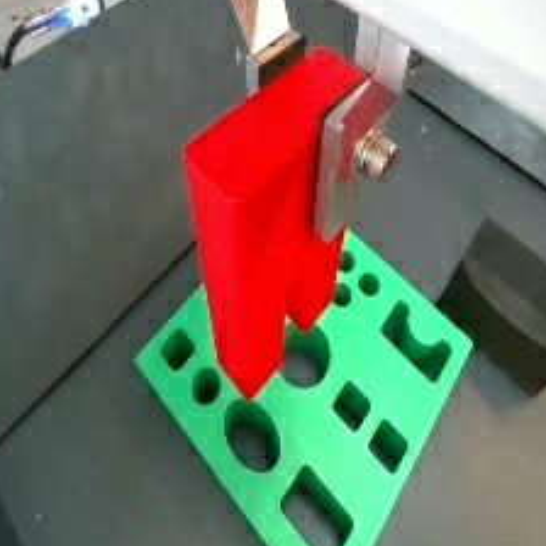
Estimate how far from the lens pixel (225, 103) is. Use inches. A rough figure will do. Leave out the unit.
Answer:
18
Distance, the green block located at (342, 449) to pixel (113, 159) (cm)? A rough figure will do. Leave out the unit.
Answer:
28
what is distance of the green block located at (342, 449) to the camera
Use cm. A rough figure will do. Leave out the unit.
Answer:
33
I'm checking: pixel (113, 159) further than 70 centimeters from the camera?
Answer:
No.
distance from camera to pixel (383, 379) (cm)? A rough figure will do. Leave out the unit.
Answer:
35
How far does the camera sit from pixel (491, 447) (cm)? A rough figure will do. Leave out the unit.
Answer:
38
